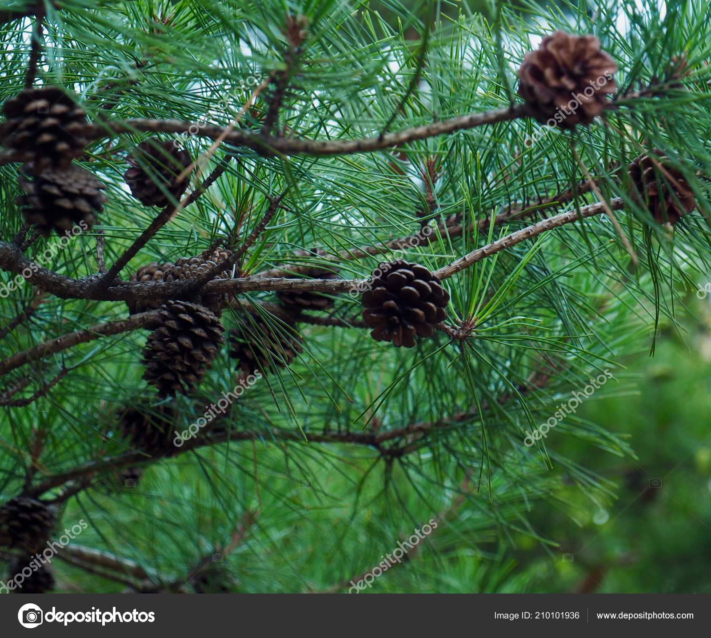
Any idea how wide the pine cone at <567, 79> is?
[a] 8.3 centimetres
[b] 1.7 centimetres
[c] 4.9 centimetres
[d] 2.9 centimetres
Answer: [c] 4.9 centimetres
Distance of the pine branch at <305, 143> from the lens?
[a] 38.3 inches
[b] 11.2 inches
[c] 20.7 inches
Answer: [c] 20.7 inches
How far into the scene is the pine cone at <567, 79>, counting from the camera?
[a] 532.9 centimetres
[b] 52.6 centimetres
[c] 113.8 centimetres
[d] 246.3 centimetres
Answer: [b] 52.6 centimetres
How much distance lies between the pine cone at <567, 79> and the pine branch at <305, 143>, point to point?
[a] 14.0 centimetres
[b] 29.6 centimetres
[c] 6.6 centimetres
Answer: [a] 14.0 centimetres
